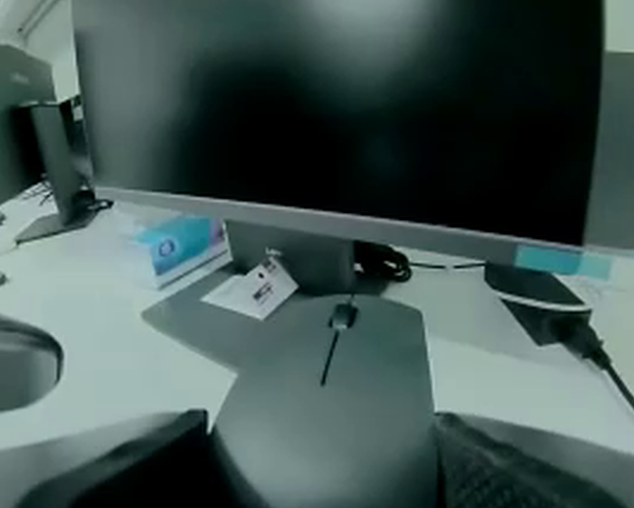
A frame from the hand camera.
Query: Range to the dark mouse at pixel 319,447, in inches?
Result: roughly 3.1 in
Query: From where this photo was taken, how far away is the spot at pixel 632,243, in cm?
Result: roughly 35.8 cm
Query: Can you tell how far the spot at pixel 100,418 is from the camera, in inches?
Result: roughly 9.8 in
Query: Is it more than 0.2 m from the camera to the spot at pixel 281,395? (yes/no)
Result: no
